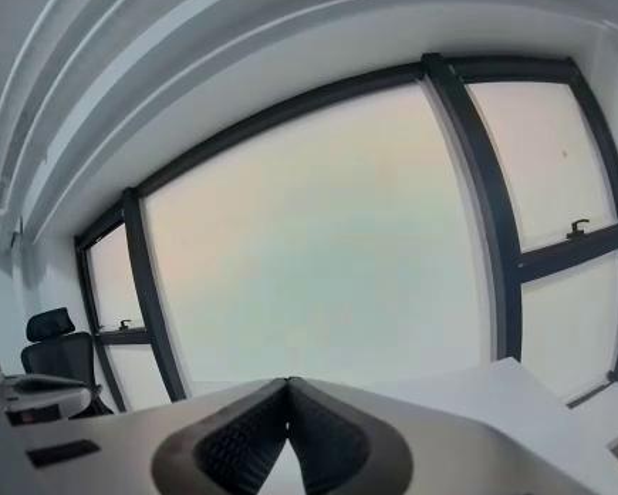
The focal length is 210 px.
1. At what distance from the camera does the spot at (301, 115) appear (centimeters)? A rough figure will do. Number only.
91
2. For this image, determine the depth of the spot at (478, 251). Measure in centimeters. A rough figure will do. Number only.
74
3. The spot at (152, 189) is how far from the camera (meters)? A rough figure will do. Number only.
1.06
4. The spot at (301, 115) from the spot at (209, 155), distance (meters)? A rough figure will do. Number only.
0.49
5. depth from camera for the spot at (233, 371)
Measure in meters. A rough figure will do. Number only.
0.93
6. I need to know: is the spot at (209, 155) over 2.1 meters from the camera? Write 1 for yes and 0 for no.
0
